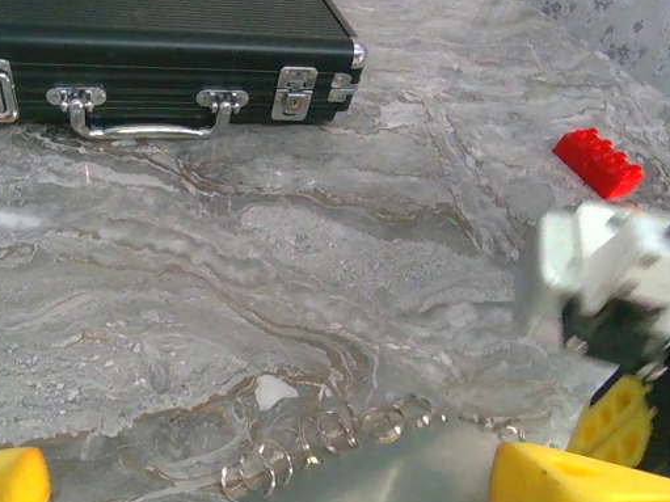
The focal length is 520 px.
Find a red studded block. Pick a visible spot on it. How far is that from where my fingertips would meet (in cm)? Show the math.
Where the fingertips would meet: at (266, 474), depth: about 9.3 cm
Red studded block: at (603, 168), depth: about 41.4 cm
Ahead = object depth - fingertip depth = 41.4 - 9.3 = 32.1 cm
Right of the fingertips: about 27.9 cm
Down from the fingertips: about -12.7 cm
Straight-line distance = sqrt(ahead^2 + right^2 + down^2) = sqrt(32.1^2 + 27.9^2 + (-12.7)^2) = 44.4 cm
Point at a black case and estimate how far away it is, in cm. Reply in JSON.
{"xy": [119, 51], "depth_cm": 31.1}
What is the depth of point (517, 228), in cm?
37.4
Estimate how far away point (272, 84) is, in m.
0.352
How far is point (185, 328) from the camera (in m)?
0.274
